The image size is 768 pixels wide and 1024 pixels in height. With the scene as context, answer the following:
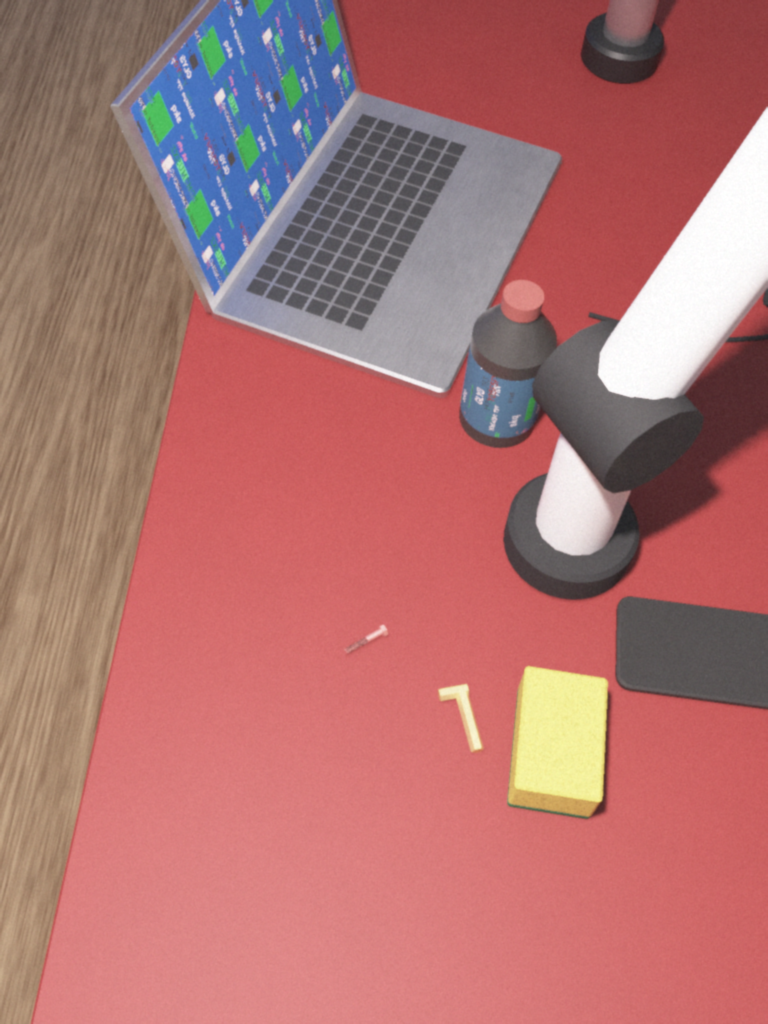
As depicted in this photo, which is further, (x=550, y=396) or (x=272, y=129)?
(x=272, y=129)

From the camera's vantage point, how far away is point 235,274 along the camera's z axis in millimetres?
995

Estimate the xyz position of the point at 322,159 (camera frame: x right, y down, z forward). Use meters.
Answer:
(-0.059, -0.340, 1.084)

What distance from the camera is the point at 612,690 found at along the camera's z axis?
81.3 centimetres

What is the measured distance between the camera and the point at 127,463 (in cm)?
180.7

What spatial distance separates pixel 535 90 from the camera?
117.4cm

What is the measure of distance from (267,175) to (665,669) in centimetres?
55.6

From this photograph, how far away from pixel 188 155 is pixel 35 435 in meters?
1.023

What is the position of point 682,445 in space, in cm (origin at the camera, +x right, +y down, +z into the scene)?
(19.2, -4.3, 72.4)

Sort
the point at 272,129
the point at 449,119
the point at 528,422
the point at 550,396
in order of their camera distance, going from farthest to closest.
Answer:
the point at 449,119 → the point at 272,129 → the point at 528,422 → the point at 550,396

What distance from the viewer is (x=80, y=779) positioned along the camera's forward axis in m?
1.526

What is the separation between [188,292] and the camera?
2.010 metres

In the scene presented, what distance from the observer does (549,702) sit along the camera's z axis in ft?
2.497

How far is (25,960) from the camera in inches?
55.12

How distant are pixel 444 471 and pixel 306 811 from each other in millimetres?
298

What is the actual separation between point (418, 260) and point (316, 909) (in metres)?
0.572

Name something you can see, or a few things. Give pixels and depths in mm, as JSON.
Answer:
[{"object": "bottle", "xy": [506, 367], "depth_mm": 839}, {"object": "hex key", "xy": [465, 713], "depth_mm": 789}]

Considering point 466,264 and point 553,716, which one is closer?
point 553,716
